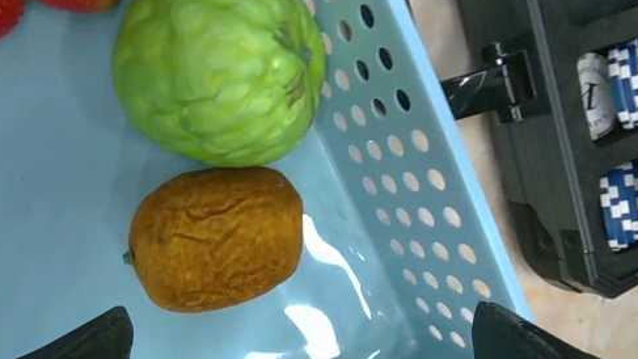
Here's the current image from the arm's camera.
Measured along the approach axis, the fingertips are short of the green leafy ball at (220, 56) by 0.067 m.
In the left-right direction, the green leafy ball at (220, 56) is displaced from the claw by 0.025 m to the left.
